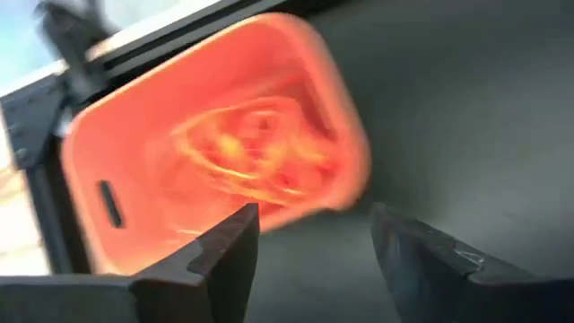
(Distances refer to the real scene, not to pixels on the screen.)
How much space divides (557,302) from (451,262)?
0.022 metres

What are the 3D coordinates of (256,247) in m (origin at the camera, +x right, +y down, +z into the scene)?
(-0.011, 0.028, 0.098)

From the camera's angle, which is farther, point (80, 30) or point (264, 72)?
point (80, 30)

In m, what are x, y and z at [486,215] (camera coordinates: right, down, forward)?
(0.123, 0.032, 0.179)

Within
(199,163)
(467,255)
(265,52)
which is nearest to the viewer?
(467,255)

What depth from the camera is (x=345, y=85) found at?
195 mm

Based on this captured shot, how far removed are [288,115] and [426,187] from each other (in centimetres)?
10.0

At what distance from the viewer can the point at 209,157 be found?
183 mm

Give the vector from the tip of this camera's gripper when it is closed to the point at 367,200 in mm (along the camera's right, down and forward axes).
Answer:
(42, 5, 84)

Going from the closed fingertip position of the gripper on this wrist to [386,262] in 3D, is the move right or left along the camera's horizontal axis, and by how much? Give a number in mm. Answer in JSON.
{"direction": "right", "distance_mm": 21}

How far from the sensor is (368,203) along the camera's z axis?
193mm

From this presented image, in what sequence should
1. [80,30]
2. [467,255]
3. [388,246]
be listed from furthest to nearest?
[80,30] > [388,246] > [467,255]

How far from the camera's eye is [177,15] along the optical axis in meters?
0.206

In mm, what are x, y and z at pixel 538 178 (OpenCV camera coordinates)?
(151, 8, 174)

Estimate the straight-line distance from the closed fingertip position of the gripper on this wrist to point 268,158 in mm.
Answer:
70

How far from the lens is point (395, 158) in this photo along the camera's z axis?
18.9cm

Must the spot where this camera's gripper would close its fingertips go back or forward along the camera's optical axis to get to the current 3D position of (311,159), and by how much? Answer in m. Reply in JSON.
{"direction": "forward", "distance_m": 0.055}

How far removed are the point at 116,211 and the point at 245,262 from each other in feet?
0.465

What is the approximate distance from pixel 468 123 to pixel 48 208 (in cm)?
30.8

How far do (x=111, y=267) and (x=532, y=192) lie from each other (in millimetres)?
257

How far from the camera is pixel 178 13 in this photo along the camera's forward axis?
0.206m

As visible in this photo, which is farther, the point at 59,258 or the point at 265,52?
the point at 59,258

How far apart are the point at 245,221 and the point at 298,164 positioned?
8.4 centimetres

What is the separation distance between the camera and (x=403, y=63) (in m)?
0.188

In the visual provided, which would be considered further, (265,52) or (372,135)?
(372,135)

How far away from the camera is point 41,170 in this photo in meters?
0.224

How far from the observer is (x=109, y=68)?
21.2 centimetres
